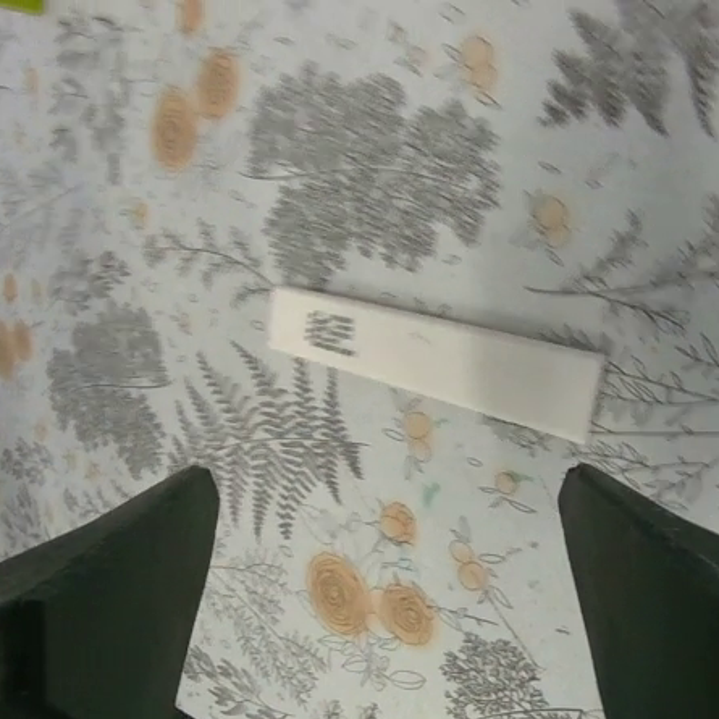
1. How far to go forward till I'm level with the thin flat white strip near (x=433, y=359)? Give it in centimetres. Number only.
9.6
2. The thin flat white strip near (x=433, y=359) is on the left or the right of the end effector?
right
